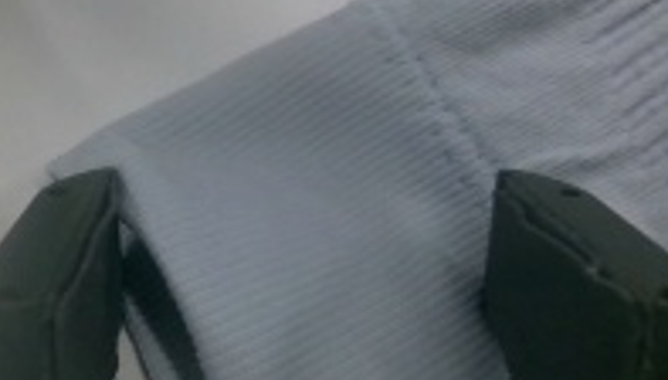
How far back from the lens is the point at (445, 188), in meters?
Roughly 0.10 meters.
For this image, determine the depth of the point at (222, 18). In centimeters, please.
Roughly 14 centimeters.
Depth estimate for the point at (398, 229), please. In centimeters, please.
Roughly 10 centimeters.
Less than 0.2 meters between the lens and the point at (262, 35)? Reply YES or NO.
YES.
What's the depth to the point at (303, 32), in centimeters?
Roughly 11 centimeters.
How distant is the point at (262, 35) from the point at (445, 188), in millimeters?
Roughly 53 millimeters.
